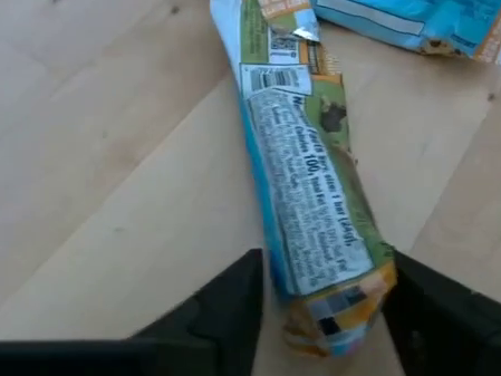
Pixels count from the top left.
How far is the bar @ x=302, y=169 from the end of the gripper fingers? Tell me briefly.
The straight-line distance between the gripper tips and the bar @ x=302, y=169 is 2.9cm.

